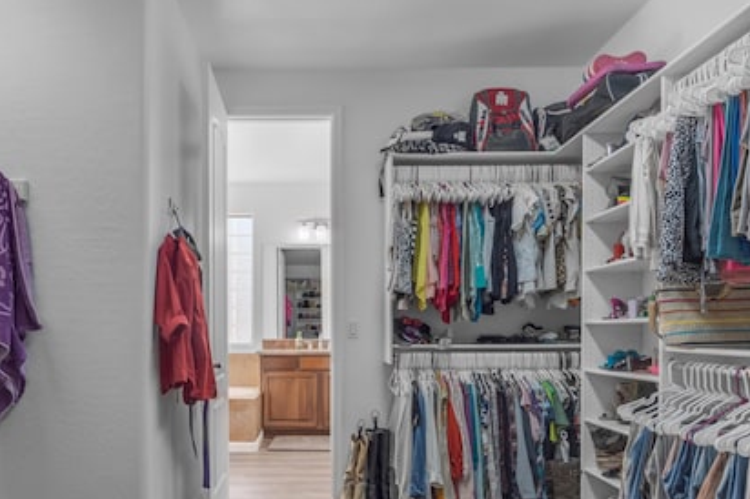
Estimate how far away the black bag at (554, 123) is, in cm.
359.2
